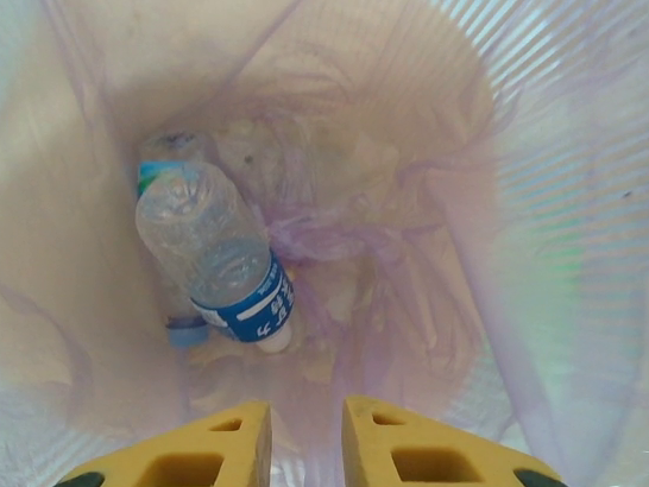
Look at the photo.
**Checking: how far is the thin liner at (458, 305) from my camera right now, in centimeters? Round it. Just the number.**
24

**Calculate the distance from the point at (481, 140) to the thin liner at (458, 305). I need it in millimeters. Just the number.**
84

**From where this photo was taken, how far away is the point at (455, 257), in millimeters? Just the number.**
251

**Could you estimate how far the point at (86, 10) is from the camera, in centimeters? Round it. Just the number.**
20

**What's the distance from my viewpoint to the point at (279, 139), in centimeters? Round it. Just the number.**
38

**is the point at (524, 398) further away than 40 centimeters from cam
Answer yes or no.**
No.

